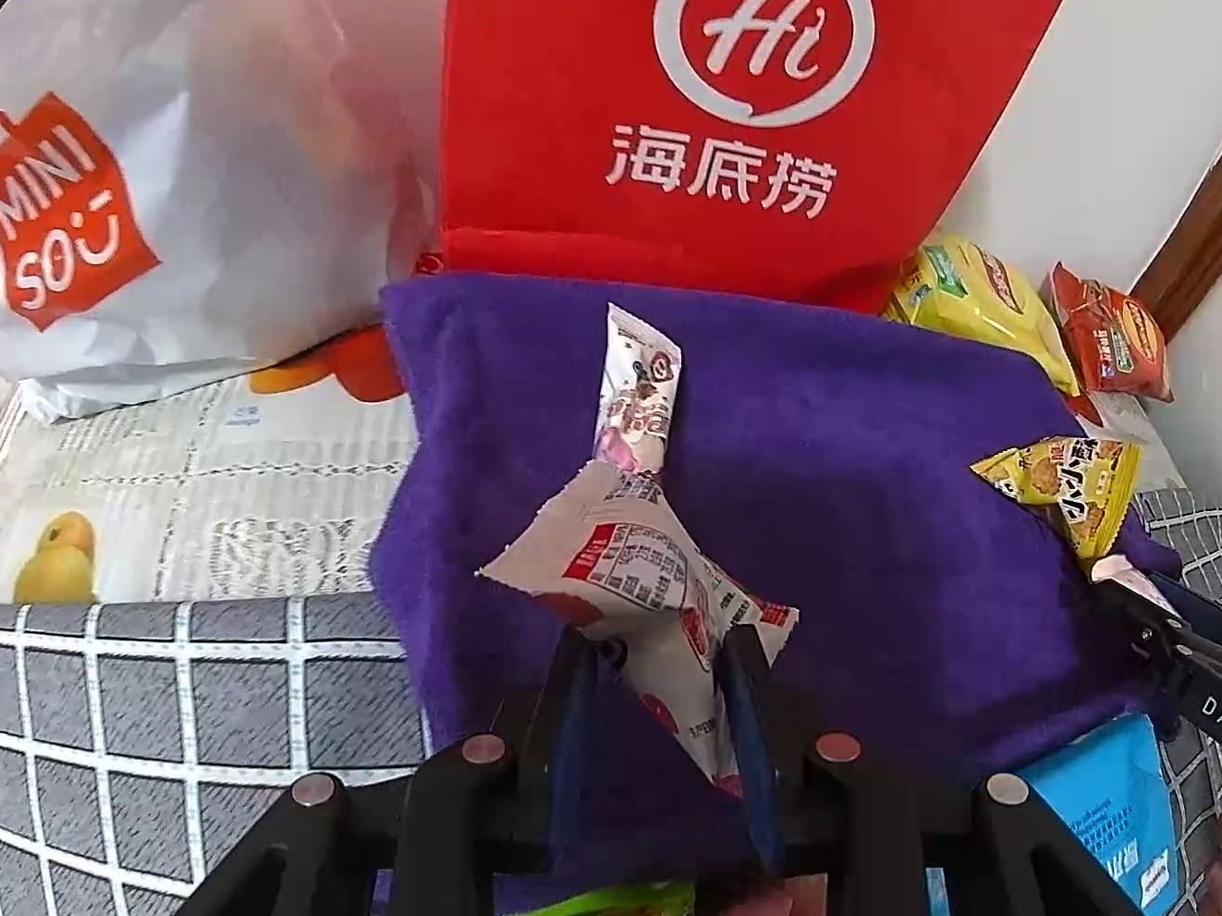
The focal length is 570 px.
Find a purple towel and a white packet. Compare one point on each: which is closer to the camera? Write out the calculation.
Purple towel: pixel (828, 436), depth ≈ 24.9 cm
White packet: pixel (643, 361), depth ≈ 20.7 cm
Depths: 20.7 < 24.9
Answer: white packet
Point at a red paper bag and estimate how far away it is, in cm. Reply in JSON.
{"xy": [714, 73], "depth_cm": 16.6}
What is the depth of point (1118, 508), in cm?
20.2
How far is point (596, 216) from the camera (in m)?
0.213
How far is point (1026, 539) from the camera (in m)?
0.242
